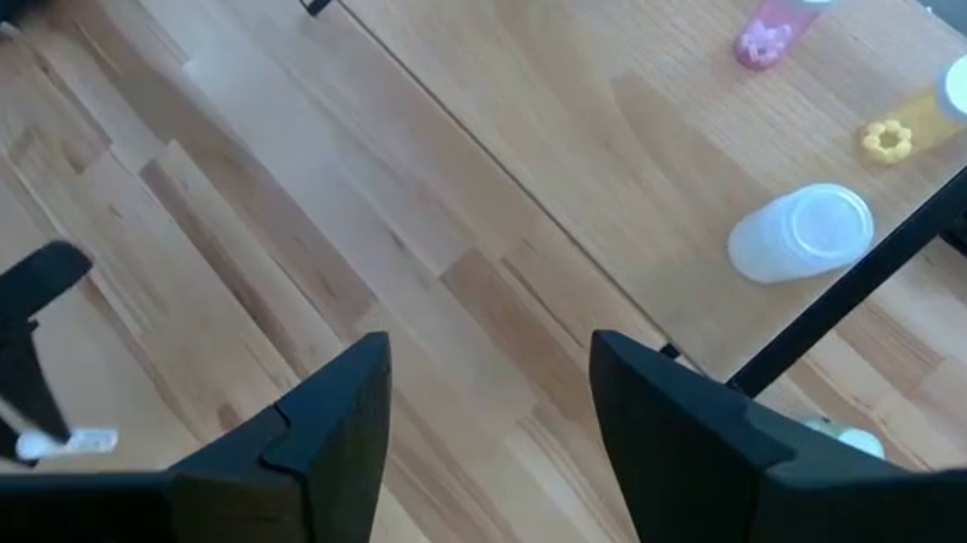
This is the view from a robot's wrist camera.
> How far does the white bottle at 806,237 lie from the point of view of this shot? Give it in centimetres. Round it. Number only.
21
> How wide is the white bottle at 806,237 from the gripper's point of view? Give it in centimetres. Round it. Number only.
3
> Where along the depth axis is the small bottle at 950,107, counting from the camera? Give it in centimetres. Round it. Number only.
21
